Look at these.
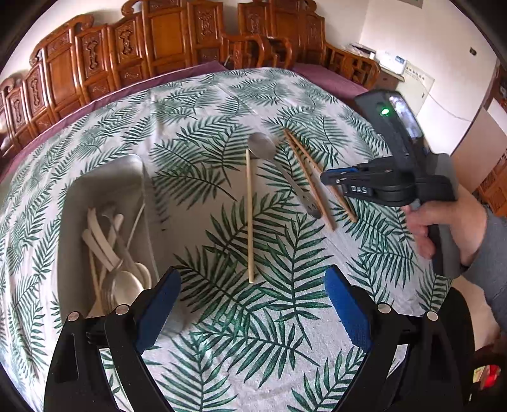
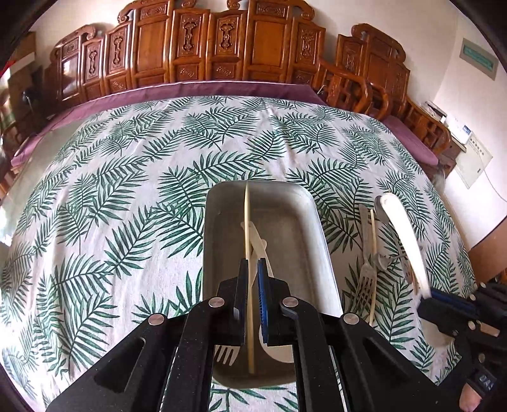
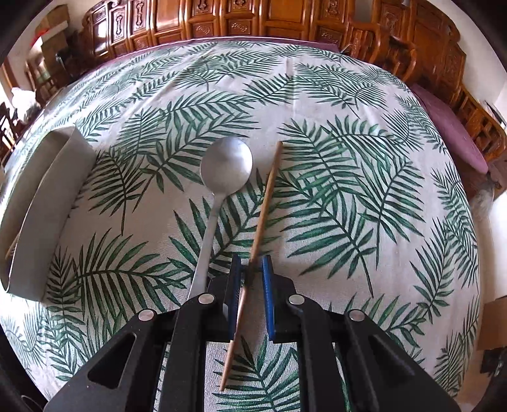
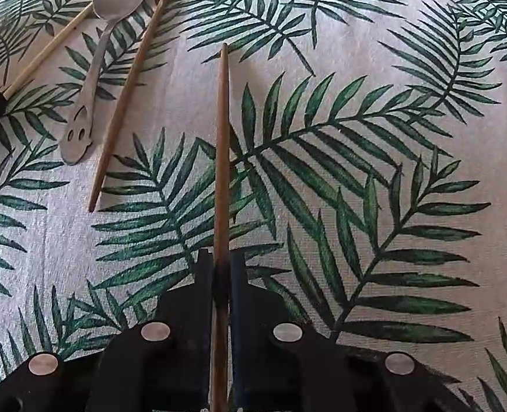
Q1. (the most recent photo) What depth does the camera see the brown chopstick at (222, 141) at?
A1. Approx. 15.5 cm.

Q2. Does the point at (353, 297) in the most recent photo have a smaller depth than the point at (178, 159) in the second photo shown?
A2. Yes.

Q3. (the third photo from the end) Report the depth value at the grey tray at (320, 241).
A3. Approx. 19.8 cm.

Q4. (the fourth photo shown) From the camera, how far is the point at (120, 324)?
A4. Approx. 13.4 cm.

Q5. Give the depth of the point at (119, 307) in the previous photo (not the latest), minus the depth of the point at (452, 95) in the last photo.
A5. -6.0 cm.

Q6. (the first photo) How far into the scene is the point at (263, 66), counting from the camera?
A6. Approx. 61.4 cm.

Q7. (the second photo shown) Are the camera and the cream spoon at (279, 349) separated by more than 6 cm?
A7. Yes.

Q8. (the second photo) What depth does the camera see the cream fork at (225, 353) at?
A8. Approx. 14.9 cm.

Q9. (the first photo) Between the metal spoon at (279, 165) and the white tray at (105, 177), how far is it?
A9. Approx. 24.7 cm.

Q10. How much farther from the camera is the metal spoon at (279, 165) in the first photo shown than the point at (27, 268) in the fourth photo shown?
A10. 13.1 cm.

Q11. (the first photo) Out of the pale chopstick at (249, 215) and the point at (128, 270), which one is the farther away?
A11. The pale chopstick at (249, 215).

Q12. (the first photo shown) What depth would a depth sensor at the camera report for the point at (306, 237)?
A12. Approx. 21.9 cm.

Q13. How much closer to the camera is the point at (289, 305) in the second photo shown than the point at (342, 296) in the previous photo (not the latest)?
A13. 4.3 cm.

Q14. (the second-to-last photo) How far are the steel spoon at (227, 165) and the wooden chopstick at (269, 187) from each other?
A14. Approx. 3.9 cm.

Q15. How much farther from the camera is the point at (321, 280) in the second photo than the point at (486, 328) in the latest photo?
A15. 6.8 cm.

